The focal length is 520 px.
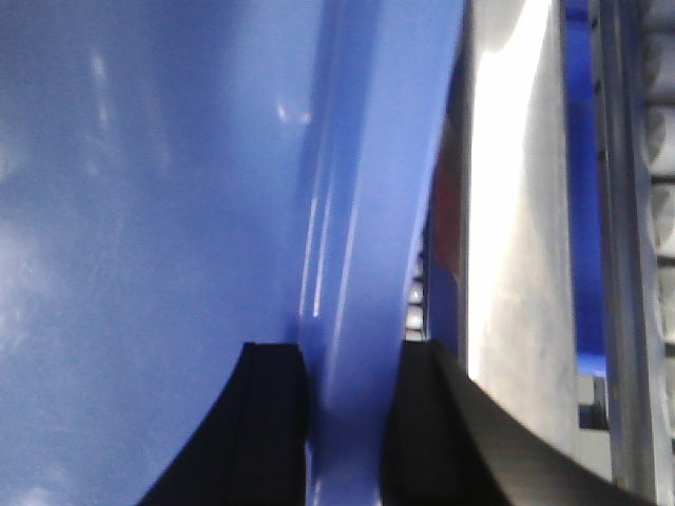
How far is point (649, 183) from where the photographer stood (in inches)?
9.45

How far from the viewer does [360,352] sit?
0.312 feet

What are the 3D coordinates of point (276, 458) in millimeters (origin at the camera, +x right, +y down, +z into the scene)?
(-8, 31, 73)

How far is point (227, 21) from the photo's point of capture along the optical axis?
172 millimetres

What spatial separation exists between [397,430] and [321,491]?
2.5 cm

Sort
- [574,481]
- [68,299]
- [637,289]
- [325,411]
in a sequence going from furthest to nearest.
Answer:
[637,289] → [68,299] → [325,411] → [574,481]

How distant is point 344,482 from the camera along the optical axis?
0.10 m

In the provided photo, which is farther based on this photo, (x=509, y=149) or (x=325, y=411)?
(x=509, y=149)

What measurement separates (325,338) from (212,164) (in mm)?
94

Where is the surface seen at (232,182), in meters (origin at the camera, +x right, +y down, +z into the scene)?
(-0.035, -0.018, 0.175)

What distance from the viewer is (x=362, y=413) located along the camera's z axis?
0.312ft

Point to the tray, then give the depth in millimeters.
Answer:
(158, 211), 174 millimeters

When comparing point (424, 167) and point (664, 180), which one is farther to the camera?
point (664, 180)

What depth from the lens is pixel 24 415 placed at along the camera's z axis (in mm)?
174

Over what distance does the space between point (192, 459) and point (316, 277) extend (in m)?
0.09

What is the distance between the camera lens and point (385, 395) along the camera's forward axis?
3.68 inches

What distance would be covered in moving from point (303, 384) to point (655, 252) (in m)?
0.20

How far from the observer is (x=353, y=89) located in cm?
12.7
